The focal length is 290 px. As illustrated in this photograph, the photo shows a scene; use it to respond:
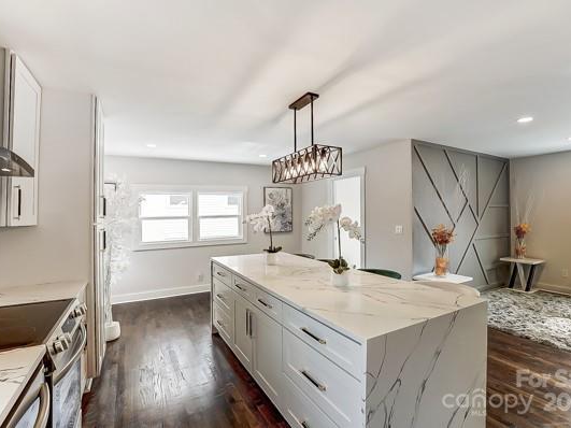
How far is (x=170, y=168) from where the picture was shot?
17.0 ft

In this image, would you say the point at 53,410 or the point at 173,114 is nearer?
the point at 53,410

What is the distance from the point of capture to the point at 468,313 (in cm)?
155

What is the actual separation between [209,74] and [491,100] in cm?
247

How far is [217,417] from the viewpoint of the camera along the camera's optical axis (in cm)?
206

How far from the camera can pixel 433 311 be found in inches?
59.2

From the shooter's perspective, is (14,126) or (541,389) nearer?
(14,126)

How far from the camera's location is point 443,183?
4302 millimetres

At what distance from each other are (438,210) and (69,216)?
14.6 ft

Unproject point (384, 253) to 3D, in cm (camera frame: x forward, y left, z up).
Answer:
(428, -150, -59)

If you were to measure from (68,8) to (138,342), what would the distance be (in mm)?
3125

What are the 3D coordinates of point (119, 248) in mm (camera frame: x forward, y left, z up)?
(3758, 2097, -444)

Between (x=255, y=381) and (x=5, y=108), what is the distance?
2.58 m

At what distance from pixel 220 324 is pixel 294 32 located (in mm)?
2829

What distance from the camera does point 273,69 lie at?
2.03 m

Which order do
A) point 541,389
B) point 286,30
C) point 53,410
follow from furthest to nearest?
point 541,389, point 286,30, point 53,410

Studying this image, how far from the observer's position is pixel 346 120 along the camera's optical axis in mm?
3144

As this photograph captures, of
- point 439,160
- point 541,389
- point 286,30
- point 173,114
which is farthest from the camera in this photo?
point 439,160

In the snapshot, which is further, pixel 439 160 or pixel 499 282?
pixel 499 282

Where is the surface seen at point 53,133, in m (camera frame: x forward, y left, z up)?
(2.34, 1.81, 0.63)

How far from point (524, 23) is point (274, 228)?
505 centimetres

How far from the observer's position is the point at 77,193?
7.87 feet

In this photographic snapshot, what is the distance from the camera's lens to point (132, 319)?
13.2 ft
